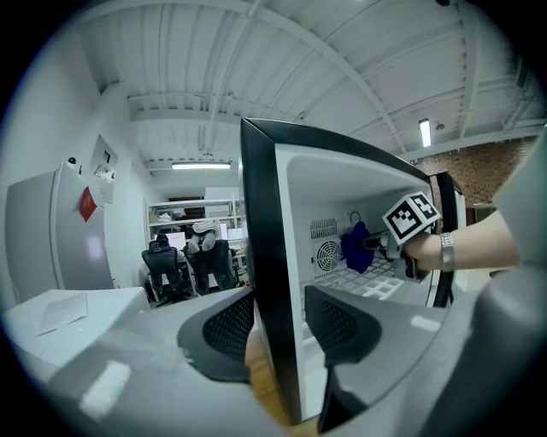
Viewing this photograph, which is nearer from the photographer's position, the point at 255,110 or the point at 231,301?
the point at 231,301

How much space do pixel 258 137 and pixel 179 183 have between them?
13.191 feet

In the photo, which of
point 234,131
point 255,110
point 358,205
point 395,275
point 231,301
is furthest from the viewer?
point 234,131

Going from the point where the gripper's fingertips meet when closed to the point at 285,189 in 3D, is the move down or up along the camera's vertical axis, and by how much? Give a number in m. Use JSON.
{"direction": "up", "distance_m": 0.074}

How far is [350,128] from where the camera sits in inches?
80.28

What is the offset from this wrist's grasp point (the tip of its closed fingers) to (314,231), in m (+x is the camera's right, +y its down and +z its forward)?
(0.082, -0.029, 0.214)

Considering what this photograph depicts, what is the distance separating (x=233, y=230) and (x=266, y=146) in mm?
2633

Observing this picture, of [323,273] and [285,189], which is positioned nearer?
[285,189]

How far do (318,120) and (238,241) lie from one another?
8.869ft

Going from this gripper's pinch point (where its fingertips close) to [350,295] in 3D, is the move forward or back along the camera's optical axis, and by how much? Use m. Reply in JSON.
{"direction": "back", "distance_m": 0.042}

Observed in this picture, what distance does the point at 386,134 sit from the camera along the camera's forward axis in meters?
2.00

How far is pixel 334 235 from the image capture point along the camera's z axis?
34.2cm

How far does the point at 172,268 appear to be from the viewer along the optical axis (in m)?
1.46

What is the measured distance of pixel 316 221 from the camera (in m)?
0.33

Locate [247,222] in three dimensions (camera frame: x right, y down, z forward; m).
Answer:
(-0.018, 0.000, 0.073)

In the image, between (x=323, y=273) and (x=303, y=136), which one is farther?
(x=323, y=273)

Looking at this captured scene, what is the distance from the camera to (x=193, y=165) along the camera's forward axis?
2155mm

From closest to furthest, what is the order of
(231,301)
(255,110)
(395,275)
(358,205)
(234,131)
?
(231,301), (395,275), (358,205), (255,110), (234,131)

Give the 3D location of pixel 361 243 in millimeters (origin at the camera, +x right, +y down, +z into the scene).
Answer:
(211, 55, 298)

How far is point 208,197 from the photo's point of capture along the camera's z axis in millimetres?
3489

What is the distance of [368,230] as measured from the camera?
373 millimetres

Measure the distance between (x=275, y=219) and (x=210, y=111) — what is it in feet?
7.66

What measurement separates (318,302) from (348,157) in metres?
0.12

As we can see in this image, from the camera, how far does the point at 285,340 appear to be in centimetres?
8.8

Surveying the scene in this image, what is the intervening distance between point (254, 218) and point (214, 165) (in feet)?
9.41

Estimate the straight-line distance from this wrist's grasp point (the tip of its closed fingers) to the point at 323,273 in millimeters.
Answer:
245

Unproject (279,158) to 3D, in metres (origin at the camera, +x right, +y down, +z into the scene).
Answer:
(0.000, -0.042, 0.080)
